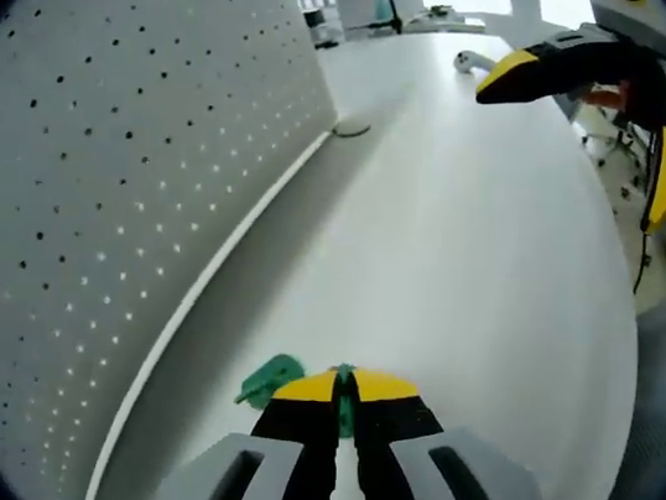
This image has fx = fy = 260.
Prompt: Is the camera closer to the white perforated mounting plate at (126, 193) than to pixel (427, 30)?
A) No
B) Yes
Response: B) Yes

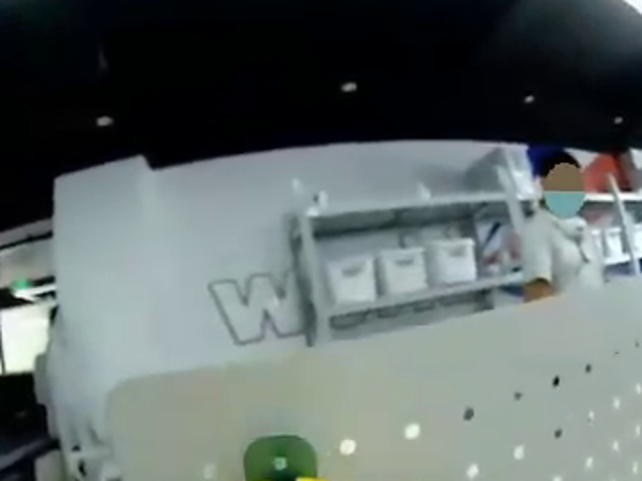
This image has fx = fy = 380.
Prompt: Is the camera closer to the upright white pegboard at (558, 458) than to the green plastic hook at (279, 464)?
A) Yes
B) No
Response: B) No

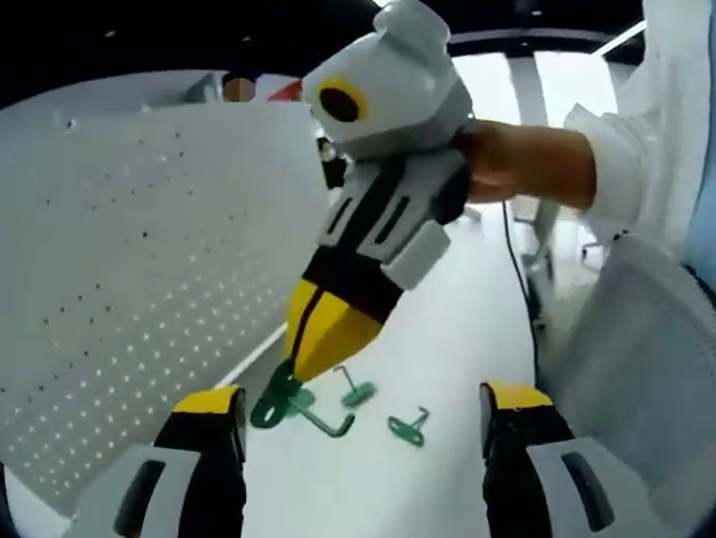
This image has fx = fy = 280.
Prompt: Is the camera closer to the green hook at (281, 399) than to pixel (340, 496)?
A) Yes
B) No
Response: A) Yes

